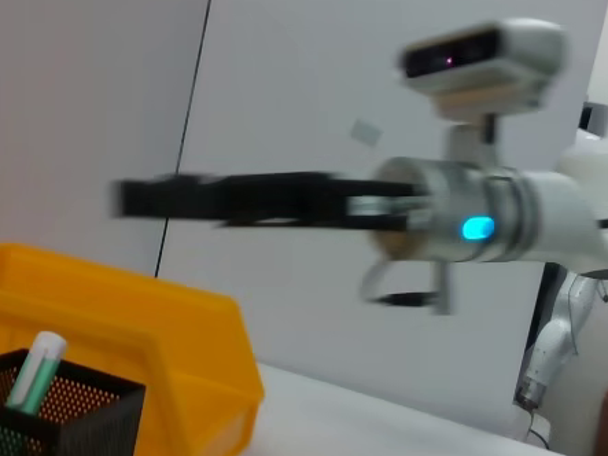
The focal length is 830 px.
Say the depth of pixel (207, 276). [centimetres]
Somewhere near 92.2 centimeters.
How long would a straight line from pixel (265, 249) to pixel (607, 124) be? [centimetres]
approx 198.0 centimeters
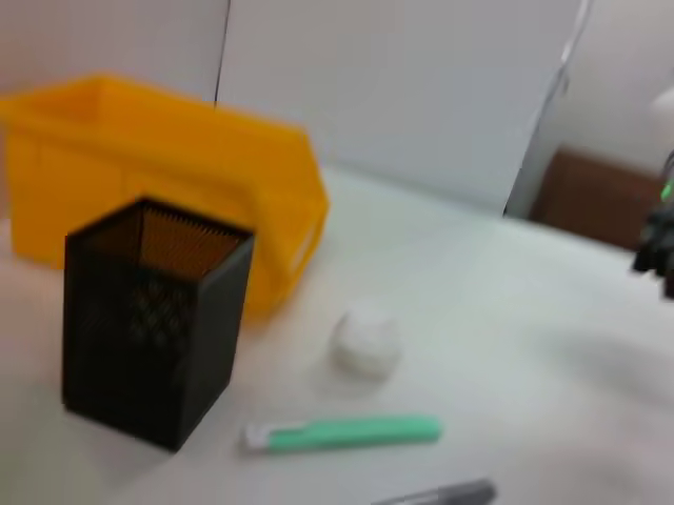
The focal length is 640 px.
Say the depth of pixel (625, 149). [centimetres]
Somewhere near 271.7 centimeters.
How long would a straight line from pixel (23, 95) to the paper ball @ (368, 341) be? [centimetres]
approx 29.4 centimeters
